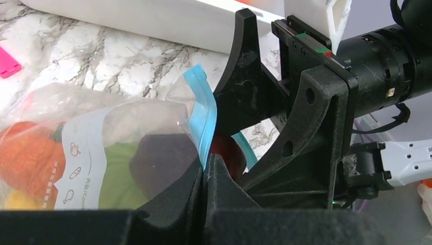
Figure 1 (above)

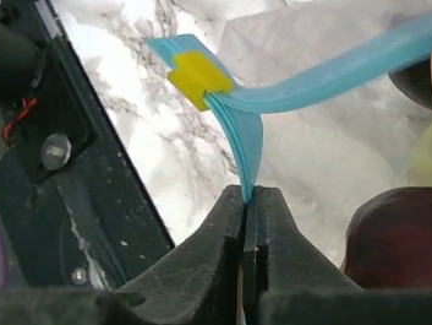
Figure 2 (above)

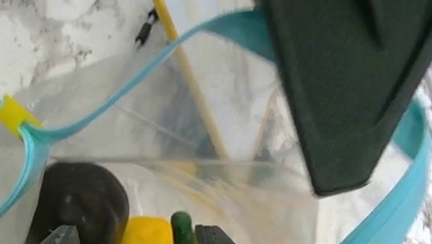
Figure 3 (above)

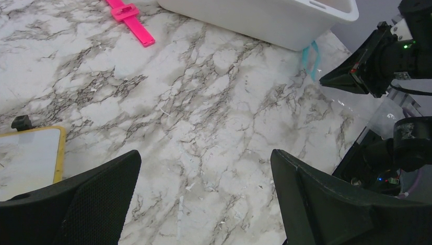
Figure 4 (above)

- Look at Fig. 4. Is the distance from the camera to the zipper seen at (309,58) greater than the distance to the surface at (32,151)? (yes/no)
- yes
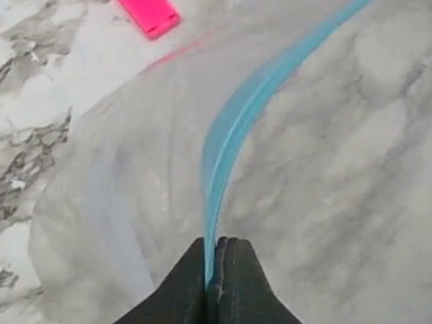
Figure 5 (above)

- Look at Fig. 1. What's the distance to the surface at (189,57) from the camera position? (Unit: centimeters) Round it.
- 51 cm
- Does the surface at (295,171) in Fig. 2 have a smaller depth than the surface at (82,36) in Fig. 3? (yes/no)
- yes
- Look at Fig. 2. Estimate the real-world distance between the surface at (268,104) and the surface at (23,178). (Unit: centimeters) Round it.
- 37 cm
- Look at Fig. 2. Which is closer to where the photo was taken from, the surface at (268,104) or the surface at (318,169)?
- the surface at (268,104)
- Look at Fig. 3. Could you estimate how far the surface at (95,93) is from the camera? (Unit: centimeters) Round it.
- 45 cm
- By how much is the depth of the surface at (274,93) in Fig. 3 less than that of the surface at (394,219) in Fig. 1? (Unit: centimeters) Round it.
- 13 cm
